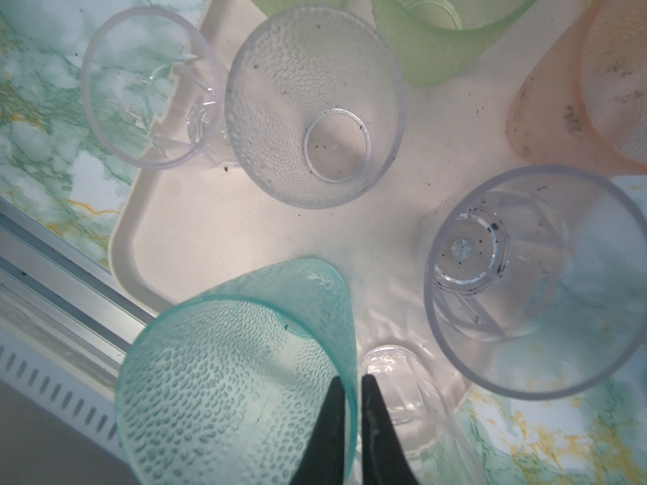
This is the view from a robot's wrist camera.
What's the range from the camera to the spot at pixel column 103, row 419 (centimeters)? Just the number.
24.7
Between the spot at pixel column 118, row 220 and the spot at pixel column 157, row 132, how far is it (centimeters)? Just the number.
6.6
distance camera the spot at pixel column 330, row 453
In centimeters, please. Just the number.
6.3
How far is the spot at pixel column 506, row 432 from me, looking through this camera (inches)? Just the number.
7.7
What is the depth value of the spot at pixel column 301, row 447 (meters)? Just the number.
0.113
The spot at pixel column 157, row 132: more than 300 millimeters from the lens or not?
no
